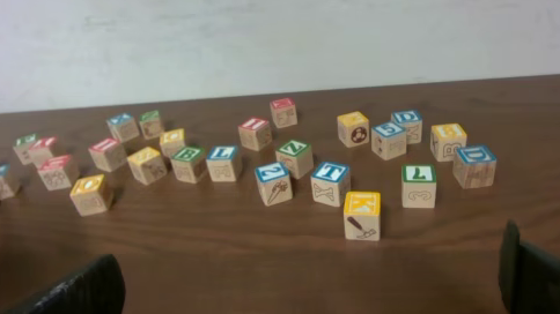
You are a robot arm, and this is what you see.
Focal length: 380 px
### Is the scattered cubes at (330, 181) less than 55 centimeters from the camera? Return JSON.
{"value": true}

### Can you measure the scattered cubes at (330, 181) to point (312, 207) in cm? A rough figure will do. Return JSON.
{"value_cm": 4}

### Estimate how far from the lens point (483, 38) is. Give it in cm. A rough figure will do. Return JSON.
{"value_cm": 53}

### I want to know how far point (26, 102) is from the camera. Give it in cm. A rough figure will do. Return JSON.
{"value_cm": 72}

### Measure the straight-line distance from point (429, 237) to point (339, 207). Give it in cm. A rough figure will do. Return JSON.
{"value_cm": 9}

### distance camera point (312, 207)
Give it in cm. A rough figure will do. Return JSON.
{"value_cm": 37}

### Could you estimate how far point (429, 237) is from the camera in cm? A rough figure will do. Return JSON.
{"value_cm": 31}

